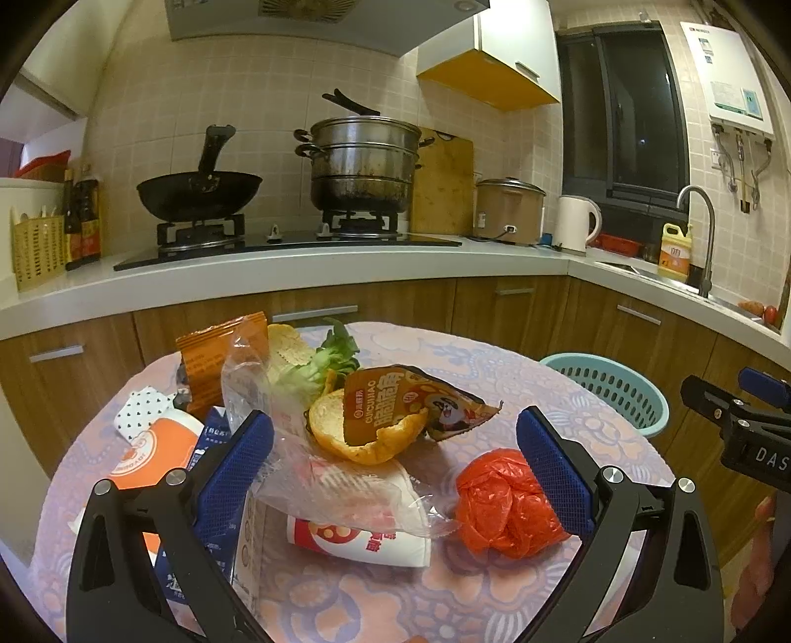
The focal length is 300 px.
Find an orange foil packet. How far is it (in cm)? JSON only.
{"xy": [380, 396], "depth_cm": 19.3}
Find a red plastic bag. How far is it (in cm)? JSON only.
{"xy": [504, 510], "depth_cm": 12.9}
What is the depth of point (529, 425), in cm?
9.7
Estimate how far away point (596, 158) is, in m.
1.124
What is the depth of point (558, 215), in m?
1.065
